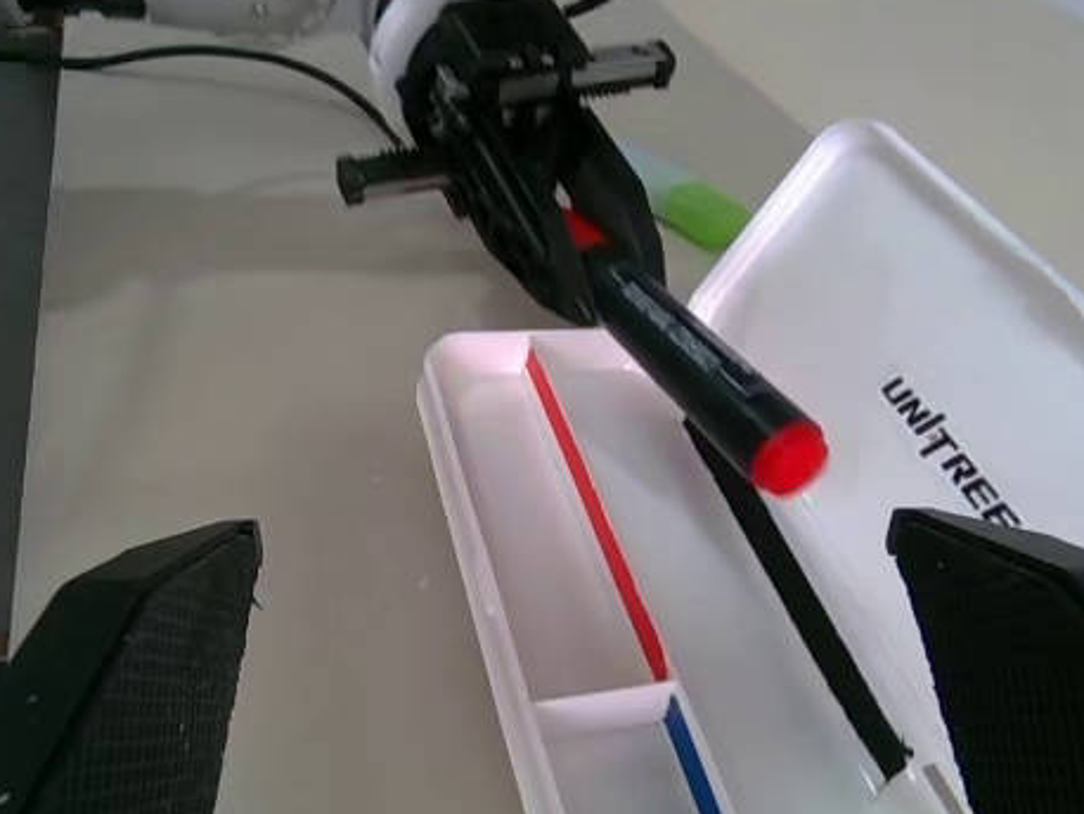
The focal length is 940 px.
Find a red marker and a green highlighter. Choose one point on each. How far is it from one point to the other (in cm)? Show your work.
Red marker: at (763, 431), depth ≈ 20.8 cm
Green highlighter: at (694, 207), depth ≈ 41.6 cm
Offset across the image ≈ 11.3 cm
Depth offset = 41.6 - 20.8 = 20.8 cm
Straight-line distance = √(offset across the image² + depth offset²) = √(11.3² + 20.8²) = 23.7 cm
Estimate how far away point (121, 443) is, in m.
0.287
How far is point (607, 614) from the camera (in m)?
0.251
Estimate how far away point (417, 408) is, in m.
0.315
